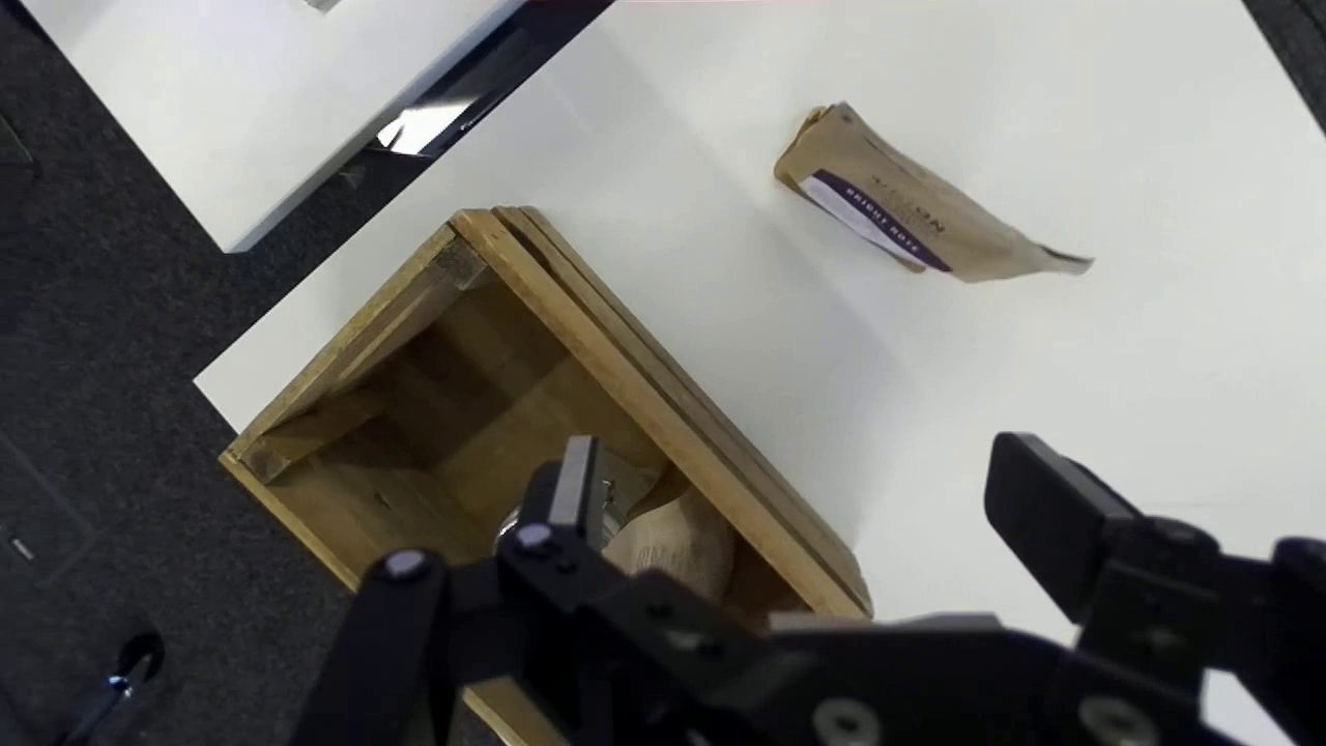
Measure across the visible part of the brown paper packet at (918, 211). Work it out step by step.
True size ≈ 13.1 cm
Endpoints: (796, 134), (1018, 275)
Size in pixels = √((1018 − 796)² + (275 − 134)²) = 263 px
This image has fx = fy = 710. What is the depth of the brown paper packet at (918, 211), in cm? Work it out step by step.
Depth = focal length × true size / size in pixels = 710 × 13.1 / 263 = 35.4 cm
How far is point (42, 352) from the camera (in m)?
1.47
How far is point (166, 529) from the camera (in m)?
1.53
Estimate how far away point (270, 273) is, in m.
1.37
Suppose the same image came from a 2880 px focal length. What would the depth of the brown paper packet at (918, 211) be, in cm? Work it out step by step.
Depth = focal length × true size / size in pixels = 2880 × 13.1 / 263 = 143.5 cm
